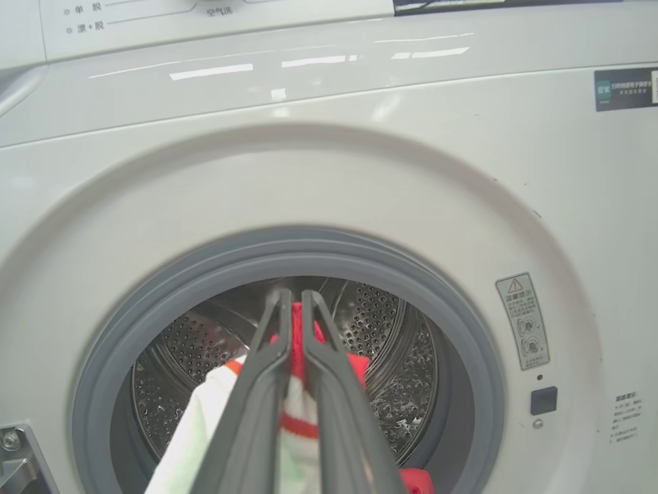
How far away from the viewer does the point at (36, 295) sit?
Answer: 7.3in
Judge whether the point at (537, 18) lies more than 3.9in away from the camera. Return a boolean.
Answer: true
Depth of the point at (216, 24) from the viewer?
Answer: 6.8in
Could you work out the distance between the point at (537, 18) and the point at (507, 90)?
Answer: 1.7in
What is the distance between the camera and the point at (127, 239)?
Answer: 7.6in
